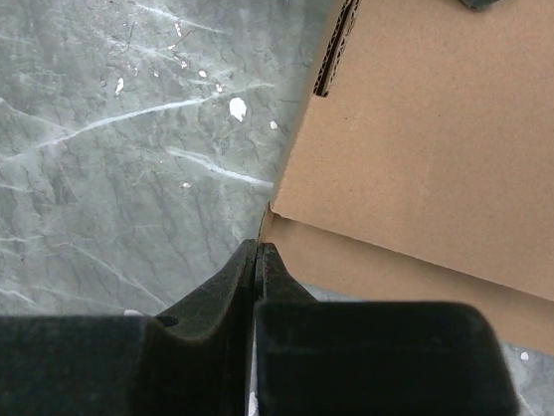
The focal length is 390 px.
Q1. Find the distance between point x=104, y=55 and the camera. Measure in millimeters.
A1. 147 millimeters

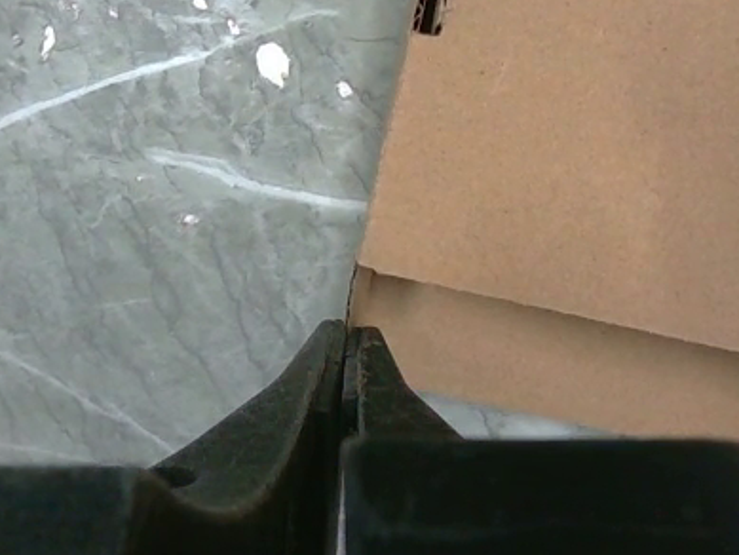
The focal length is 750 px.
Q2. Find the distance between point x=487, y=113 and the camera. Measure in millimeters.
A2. 123 millimeters

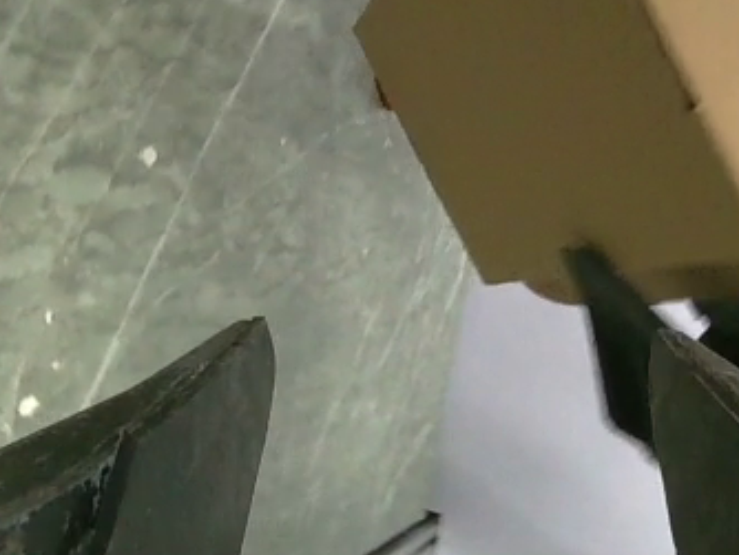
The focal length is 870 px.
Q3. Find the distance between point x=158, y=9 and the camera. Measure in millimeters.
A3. 310 millimeters

